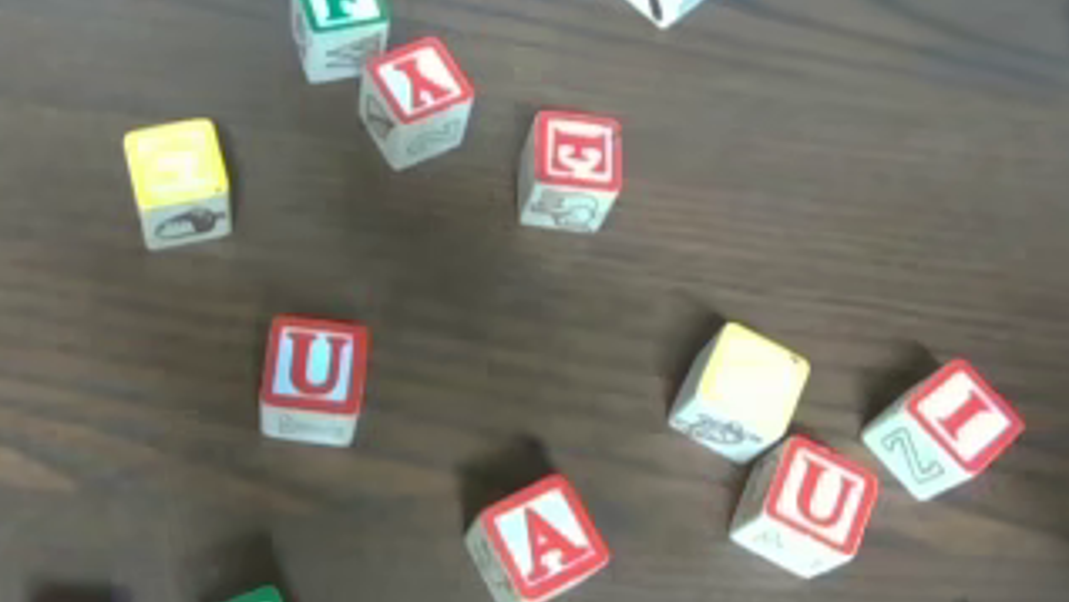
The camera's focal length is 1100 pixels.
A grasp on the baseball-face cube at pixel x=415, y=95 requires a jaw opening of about 3.9 cm.
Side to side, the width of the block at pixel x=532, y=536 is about 3.7 cm.
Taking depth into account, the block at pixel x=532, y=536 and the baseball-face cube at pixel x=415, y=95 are 15.6 cm apart.
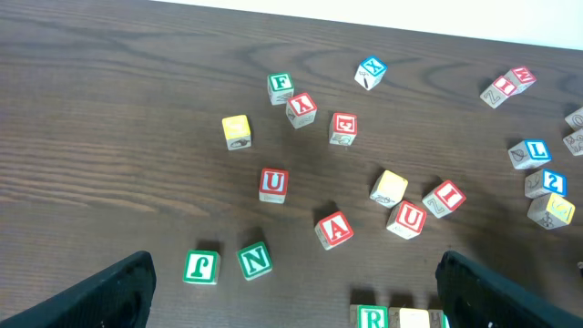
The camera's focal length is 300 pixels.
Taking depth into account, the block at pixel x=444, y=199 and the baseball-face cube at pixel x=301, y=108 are 20.5 cm apart.
